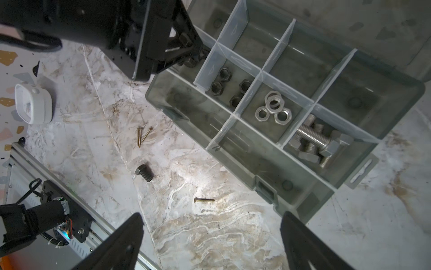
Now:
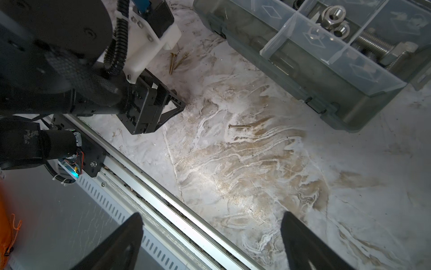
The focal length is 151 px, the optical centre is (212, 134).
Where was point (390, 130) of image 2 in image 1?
[342, 210]
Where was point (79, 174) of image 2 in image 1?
[71, 238]
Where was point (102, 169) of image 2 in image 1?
[90, 233]
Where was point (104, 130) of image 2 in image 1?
[88, 197]
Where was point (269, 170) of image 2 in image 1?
[235, 243]
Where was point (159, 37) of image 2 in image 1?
moved
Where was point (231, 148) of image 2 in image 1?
[199, 220]
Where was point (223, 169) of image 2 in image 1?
[194, 240]
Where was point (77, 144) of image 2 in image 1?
[65, 213]
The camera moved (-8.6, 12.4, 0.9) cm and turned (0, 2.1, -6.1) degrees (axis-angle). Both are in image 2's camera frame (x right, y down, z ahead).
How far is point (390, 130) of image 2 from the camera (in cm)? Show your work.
Match in image 1: (342, 210)
Lens distortion: small, but non-square pixels can throw off triangulation
Depth by eye ≈ 21.2 cm
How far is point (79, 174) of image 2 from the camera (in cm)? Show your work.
Match in image 1: (71, 238)
Lens distortion: small, but non-square pixels can throw off triangulation
Depth by eye ≈ 38.1 cm
